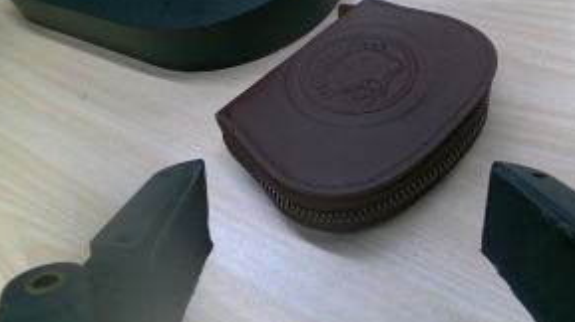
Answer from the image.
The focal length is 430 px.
### Width of the brown pouch please. (Unit: cm)
10.9 centimeters

### How far off is the brown pouch from whoever took this picture in cm?
16.0 centimeters

